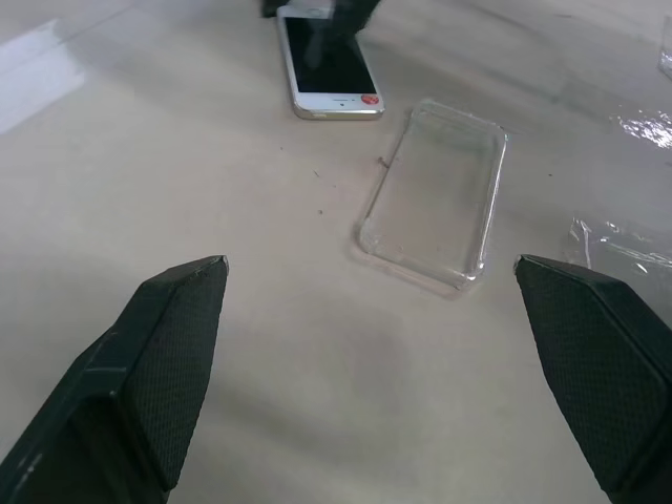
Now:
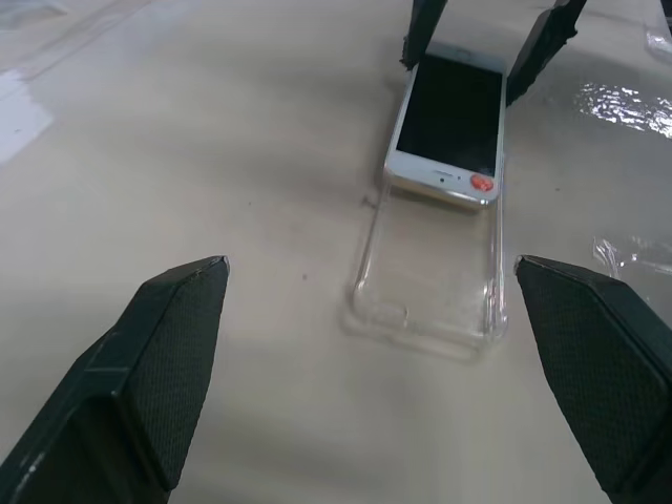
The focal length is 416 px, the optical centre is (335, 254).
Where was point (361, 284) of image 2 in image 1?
[368, 220]
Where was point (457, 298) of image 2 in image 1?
[447, 246]
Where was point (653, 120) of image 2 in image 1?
[650, 130]
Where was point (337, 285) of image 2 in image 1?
[347, 221]
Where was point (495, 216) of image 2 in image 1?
[490, 188]
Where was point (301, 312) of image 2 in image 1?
[315, 237]
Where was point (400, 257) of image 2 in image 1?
[403, 208]
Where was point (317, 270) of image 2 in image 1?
[332, 207]
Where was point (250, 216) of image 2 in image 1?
[280, 156]
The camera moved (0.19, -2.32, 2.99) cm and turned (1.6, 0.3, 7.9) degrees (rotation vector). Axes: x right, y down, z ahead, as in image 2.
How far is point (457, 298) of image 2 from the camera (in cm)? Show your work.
Same point in image 1: (447, 246)
Lens distortion: small
With the camera's turn undone = (447, 246) rotated by (-1.6, -0.3, -7.9) degrees = (443, 242)
Disparity in y = 242 - 298 = -56 px
Pixels from centre = 242 - 254 = -12 px
Depth = (focal length × move down - pixels from centre × move ahead) / disparity = (416 × (-2.32) - (-12) × 2.99) / (-56) = (-965.12 - (-35.88)) / (-56) = -929.24 / (-56) = 16.6 cm
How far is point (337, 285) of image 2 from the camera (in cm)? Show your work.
Same point in image 1: (347, 221)
Lens distortion: small
With the camera's turn undone = (347, 221) rotated by (-1.6, -0.3, -7.9) degrees = (341, 231)
Disparity in y = 231 - 285 = -54 px
Pixels from centre = 231 - 254 = -23 px
Depth = (focal length × move down - pixels from centre × move ahead) / disparity = (416 × (-2.32) - (-23) × 2.99) / (-54) = (-965.12 - (-68.77)) / (-54) = -896.35 / (-54) = 16.6 cm
